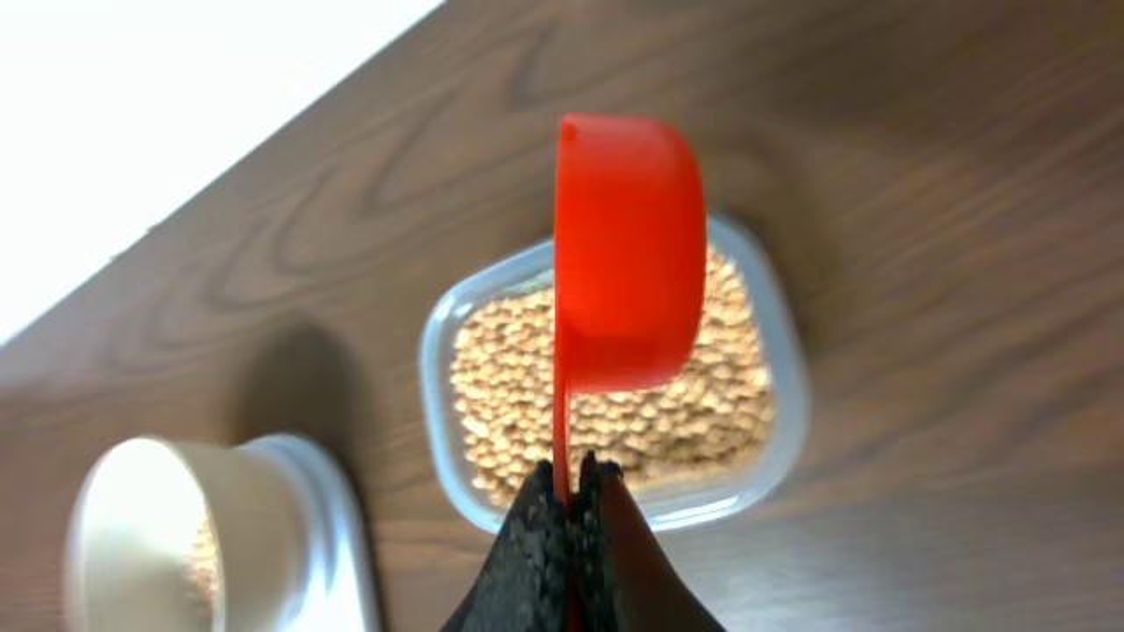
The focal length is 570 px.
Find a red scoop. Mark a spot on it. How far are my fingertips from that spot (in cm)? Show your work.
Where the fingertips would meet: at (555, 522), depth ≈ 9.5 cm
Red scoop: at (629, 208), depth ≈ 10.5 cm
Forward = object depth − fingertip depth = 10.5 − 9.5 = 1.0 cm
Right of the fingertips ≈ 1.4 cm
Down from the fingertips ≈ -5.4 cm
Straight-line distance = √(forward² + right² + down²) = √(1.0² + 1.4² + (-5.4)²) = 5.7 cm
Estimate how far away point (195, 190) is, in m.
0.51
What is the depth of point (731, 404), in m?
0.21
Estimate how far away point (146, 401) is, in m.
0.54
